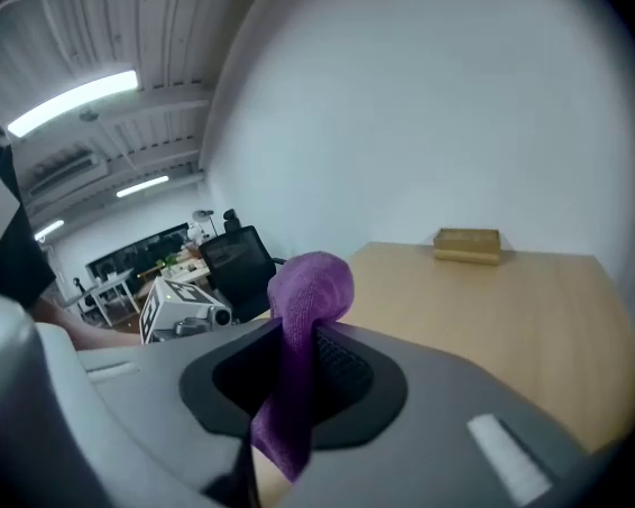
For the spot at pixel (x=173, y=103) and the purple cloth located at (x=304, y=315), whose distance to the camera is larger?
the spot at pixel (x=173, y=103)

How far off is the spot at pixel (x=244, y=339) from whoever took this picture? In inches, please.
approx. 3.0 inches

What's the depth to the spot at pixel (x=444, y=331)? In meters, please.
approx. 0.320 meters

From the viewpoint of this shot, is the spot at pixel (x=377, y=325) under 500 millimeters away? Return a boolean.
true

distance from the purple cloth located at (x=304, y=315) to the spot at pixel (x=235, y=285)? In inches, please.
approx. 47.9 inches

